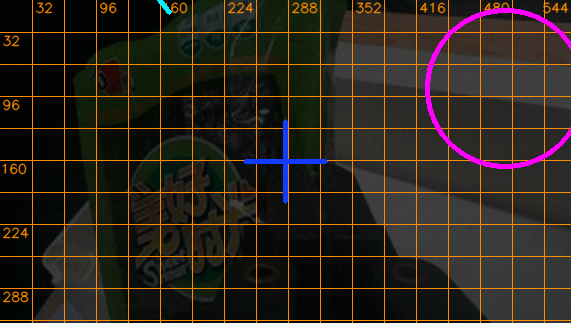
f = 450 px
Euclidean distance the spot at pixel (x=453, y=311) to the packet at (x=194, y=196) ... 0.088 m.
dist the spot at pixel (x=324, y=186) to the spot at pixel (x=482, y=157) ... 0.174 m.
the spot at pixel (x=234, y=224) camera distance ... 0.127 m.
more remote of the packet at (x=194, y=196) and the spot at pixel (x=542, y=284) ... The spot at pixel (x=542, y=284).
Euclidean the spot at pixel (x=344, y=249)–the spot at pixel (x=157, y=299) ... 0.087 m.
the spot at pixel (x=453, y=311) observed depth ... 0.063 m.
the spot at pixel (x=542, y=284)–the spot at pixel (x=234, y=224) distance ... 0.182 m.
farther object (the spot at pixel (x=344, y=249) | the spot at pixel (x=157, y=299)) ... The spot at pixel (x=157, y=299).
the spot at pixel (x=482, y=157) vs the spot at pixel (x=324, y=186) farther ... The spot at pixel (x=482, y=157).
